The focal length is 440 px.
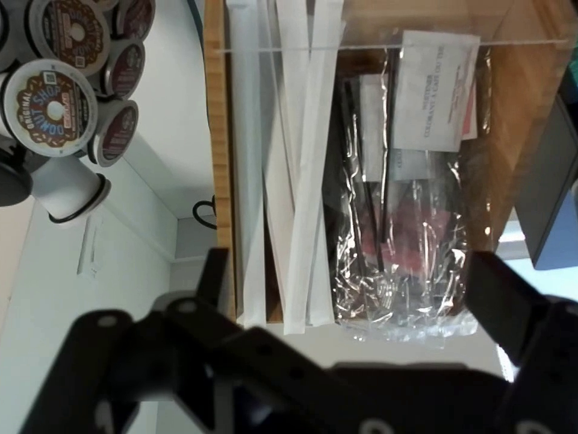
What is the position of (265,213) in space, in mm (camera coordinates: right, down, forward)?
(-15, -2, 273)

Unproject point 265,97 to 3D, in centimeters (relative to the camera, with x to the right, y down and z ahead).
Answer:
(-1.3, -6.6, 24.3)

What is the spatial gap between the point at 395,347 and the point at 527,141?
2.208 ft

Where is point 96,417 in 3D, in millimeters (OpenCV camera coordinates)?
(-34, 36, 77)

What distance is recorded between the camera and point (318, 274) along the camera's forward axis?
0.935 feet

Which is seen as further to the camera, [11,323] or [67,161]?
[11,323]

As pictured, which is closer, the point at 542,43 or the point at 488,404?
the point at 488,404

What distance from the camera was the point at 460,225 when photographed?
28.2cm

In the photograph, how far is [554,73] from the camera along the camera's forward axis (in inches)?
8.51

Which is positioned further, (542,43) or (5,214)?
(5,214)

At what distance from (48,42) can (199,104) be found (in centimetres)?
51.4

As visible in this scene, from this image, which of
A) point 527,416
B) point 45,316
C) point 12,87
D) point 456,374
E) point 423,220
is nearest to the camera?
point 527,416

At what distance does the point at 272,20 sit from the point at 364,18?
0.167 feet

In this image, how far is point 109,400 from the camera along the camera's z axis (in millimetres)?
83

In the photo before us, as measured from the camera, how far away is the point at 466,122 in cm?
26.8

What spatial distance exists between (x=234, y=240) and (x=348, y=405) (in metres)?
0.202

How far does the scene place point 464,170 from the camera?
27.6 cm

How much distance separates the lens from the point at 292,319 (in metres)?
0.294

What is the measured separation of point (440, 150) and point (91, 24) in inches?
8.83

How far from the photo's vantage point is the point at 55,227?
634 millimetres

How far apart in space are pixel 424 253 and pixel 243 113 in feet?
0.466

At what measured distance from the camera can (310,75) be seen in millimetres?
239

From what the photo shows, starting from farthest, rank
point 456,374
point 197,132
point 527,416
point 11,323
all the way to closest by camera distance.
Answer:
point 197,132 → point 11,323 → point 456,374 → point 527,416
